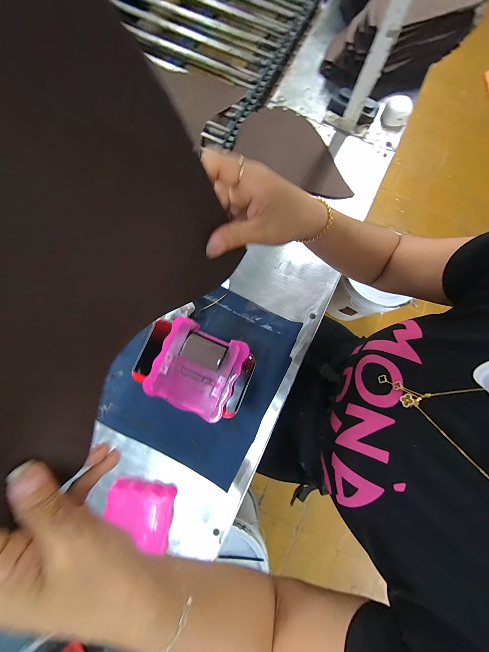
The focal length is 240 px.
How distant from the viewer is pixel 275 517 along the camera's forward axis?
1073 millimetres

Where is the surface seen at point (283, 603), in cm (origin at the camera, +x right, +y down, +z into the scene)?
(3.9, 28.2, 24.1)

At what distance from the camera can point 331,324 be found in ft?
2.107

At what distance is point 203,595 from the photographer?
0.643 feet

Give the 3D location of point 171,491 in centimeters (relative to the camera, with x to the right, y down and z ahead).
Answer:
(-12.1, 27.2, 39.1)

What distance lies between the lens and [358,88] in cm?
45.6

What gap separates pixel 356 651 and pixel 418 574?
0.242 ft

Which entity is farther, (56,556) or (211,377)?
(211,377)

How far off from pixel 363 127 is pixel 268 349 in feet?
1.758

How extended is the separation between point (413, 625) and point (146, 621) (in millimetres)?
175

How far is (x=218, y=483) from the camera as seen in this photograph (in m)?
0.394

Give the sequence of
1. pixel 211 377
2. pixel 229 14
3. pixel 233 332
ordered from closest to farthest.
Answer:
pixel 211 377 → pixel 233 332 → pixel 229 14

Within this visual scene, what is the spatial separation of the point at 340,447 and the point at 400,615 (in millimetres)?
115

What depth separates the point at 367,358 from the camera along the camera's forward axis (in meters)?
0.277

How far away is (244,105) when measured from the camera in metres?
0.553

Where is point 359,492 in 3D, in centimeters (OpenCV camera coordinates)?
(10.8, 15.6, 22.3)

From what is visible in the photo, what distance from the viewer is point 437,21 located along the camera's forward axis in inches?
18.19

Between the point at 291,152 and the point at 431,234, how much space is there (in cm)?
129.4

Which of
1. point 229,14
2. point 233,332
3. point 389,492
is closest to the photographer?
point 389,492

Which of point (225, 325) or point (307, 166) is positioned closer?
point (225, 325)

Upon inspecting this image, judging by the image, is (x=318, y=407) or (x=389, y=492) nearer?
(x=389, y=492)

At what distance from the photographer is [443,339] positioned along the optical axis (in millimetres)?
218

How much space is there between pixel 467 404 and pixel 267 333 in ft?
0.951
